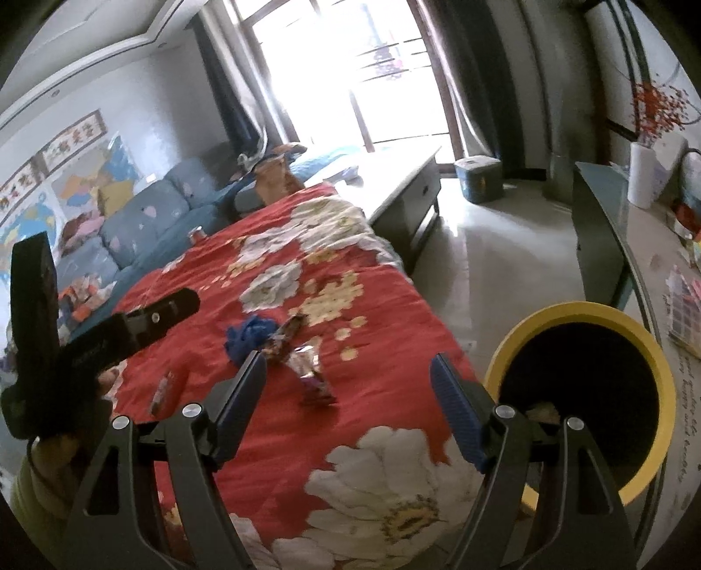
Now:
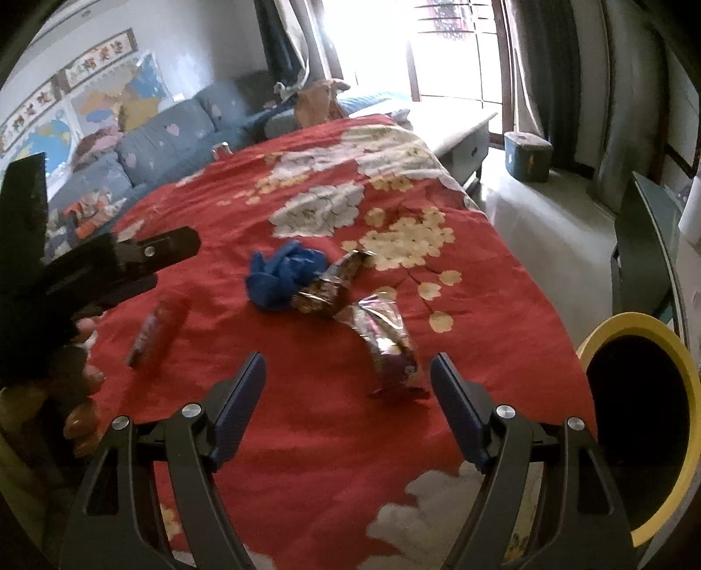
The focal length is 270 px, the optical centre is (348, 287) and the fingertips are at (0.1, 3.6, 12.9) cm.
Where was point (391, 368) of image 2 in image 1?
[310, 387]
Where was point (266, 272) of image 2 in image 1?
[237, 338]
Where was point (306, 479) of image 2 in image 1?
[265, 463]
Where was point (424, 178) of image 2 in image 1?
[346, 246]
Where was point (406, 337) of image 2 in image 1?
[318, 366]
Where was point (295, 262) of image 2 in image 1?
[254, 329]
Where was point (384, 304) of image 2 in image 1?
[309, 348]
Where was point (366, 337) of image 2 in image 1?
[296, 371]
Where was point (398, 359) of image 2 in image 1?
[312, 380]
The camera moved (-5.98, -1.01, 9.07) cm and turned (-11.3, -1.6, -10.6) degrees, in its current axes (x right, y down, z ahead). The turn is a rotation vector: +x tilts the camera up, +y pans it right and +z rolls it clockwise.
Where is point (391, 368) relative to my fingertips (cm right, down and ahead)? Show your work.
In image 1: (310, 387)
Lens distortion: too large to triangulate
Depth ≈ 13.2 cm
Right of the camera ≈ 2.2 cm
Down from the camera ≈ 4.1 cm
From the fingertips = (right, down, depth) − fingertips = (2.2, 4.1, 13.2) − (0.1, 3.6, 12.9) = (2.1, 0.5, 0.3) cm
Between the fingers? maybe
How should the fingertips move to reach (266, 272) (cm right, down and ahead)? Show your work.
In image 1: (237, 338)
Lens distortion: too large to triangulate
Depth ≈ 20.7 cm
Right of the camera ≈ -6.5 cm
Down from the camera ≈ -1.2 cm
From the fingertips = (right, down, depth) − fingertips = (-6.5, -1.2, 20.7) − (0.1, 3.6, 12.9) = (-6.6, -4.8, 7.8) cm
Between the fingers? no
